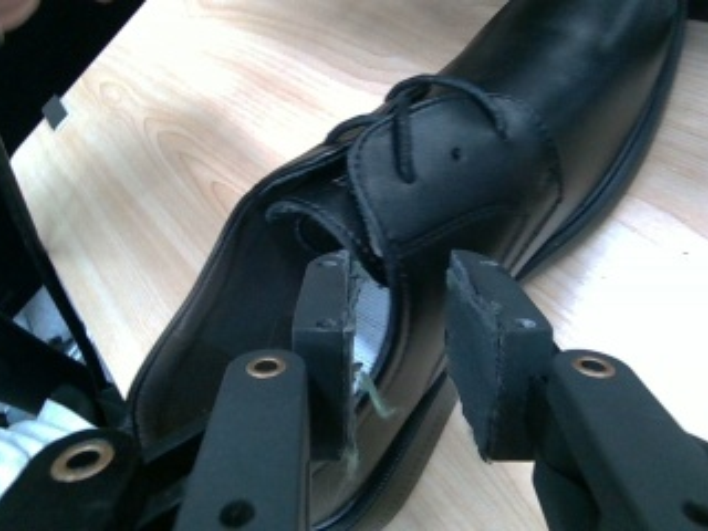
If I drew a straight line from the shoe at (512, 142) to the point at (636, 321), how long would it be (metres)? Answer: 0.088
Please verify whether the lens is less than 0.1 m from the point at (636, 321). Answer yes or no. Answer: no
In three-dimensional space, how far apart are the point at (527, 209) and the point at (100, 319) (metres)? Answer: 0.279
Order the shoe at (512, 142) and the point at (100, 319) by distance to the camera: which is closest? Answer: shoe at (512, 142)
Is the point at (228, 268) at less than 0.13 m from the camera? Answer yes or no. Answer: no
